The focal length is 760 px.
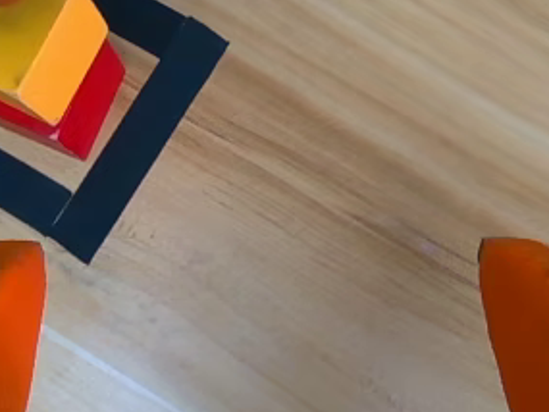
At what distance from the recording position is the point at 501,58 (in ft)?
0.971

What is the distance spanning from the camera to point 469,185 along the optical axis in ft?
0.949

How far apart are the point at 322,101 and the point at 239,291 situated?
8.0cm

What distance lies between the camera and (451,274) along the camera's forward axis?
28.4 cm

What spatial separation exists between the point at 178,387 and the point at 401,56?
0.152 metres

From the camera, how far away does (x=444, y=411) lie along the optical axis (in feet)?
0.910

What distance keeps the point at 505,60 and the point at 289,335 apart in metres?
0.134

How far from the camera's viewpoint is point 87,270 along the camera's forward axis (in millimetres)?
284

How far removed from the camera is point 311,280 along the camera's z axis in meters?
0.284

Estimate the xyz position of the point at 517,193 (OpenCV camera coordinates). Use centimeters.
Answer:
(9.1, -0.5, 28.9)

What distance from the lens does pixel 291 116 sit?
293mm

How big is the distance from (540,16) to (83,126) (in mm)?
179

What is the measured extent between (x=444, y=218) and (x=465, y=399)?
6.7 centimetres

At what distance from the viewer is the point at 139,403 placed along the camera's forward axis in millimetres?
277

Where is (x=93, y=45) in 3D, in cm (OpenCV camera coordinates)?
(-5.9, -5.2, 24.4)

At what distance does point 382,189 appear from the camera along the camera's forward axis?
11.37 inches

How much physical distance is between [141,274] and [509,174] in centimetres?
14.4

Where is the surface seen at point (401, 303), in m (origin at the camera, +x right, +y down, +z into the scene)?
(0.047, 0.036, 0.283)
